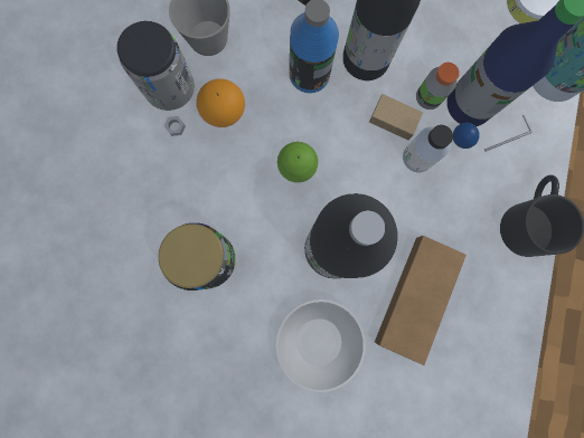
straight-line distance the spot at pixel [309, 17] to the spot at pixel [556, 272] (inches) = 51
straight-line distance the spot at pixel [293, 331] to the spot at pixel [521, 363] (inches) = 13
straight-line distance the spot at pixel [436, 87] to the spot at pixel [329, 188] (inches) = 8
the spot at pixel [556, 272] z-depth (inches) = 61
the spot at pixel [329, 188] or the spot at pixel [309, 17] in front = spot at pixel [309, 17]
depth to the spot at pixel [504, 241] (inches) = 30
